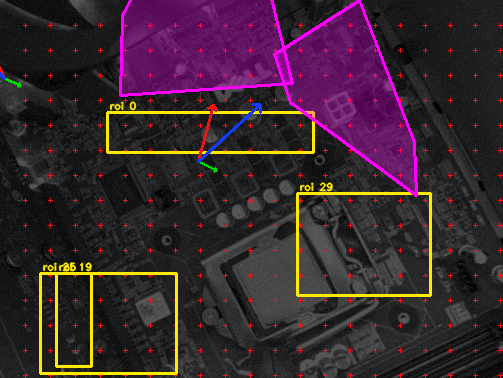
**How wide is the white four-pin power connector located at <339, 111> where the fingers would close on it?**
1.2cm

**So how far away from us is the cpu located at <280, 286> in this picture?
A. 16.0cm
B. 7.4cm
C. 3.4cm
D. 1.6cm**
A

